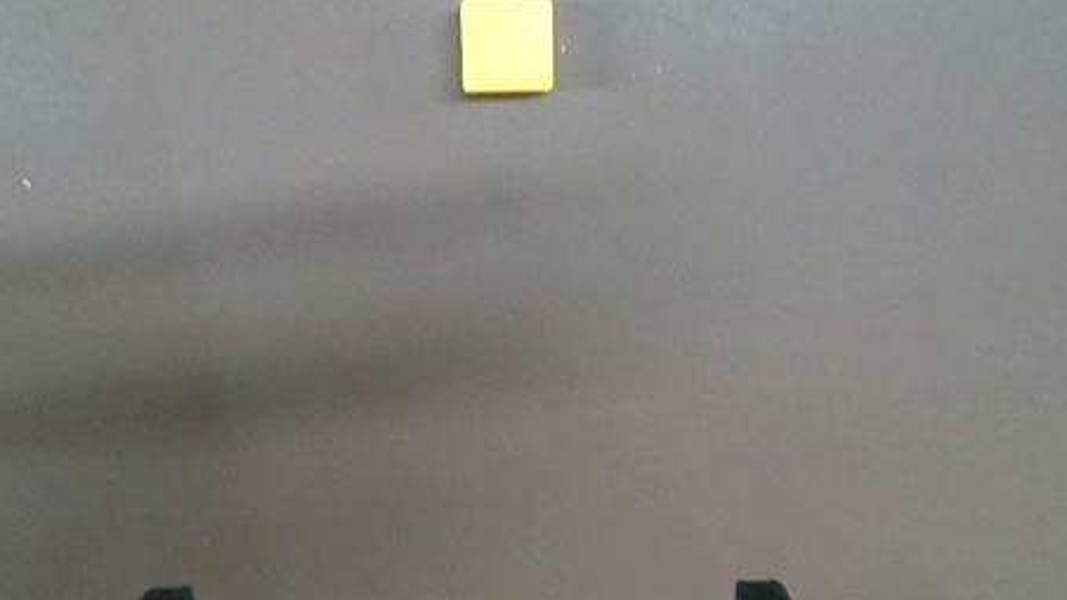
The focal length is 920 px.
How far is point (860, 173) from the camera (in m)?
0.554
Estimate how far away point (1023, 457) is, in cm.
59.1
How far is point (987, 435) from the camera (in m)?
0.589
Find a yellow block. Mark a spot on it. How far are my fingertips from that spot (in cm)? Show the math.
Where the fingertips would meet: pixel (467, 598), depth ≈ 16.4 cm
Yellow block: pixel (503, 31), depth ≈ 50.4 cm
Forward = object depth − fingertip depth = 50.4 − 16.4 = 34.0 cm
Right of the fingertips ≈ -0.2 cm
Down from the fingertips ≈ -18.9 cm
Distance = √(forward² + right² + down²) = √(34.0² + (-0.2)² + (-18.9)²) = 38.9 cm
